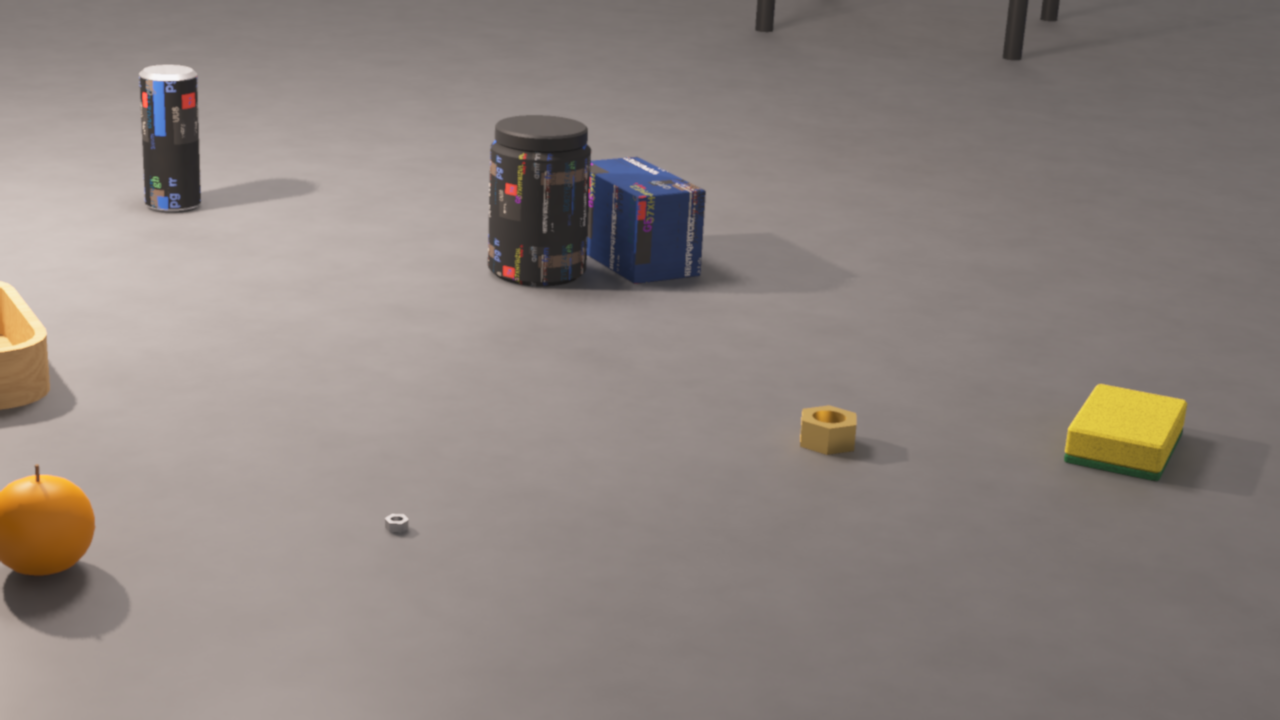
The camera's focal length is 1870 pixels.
- Is the spot at 27,566 less than 2 m away from where the picture was taken?
[A] Yes
[B] No
- [A]
- In this picture, how far from the camera is the nut at 396,523?
[A] 0.6 m
[B] 1.2 m
[C] 0.3 m
[D] 2.3 m
- [B]
- Compute the depth of the can at 170,138 in camera coordinates.
[A] 1.8 m
[B] 2.8 m
[C] 4.5 m
- [A]
- What depth does the camera see the sponge at 1126,432 at?
[A] 1.3 m
[B] 0.3 m
[C] 2.9 m
[D] 0.6 m
- [A]
- How far back from the lens is the box at 644,221?
[A] 1.0 m
[B] 1.6 m
- [B]
- What's the z-distance of the spot at 178,87 from the camera?
[A] 1.8 m
[B] 0.5 m
[C] 0.9 m
[D] 0.3 m
- [A]
- Which one is more distant from the lens: the spot at 69,272 or the spot at 848,83?
[A] the spot at 69,272
[B] the spot at 848,83
- [B]
- Tell me the distance from the viewpoint to the spot at 39,544.
[A] 0.6 m
[B] 1.1 m
[C] 1.8 m
- [B]
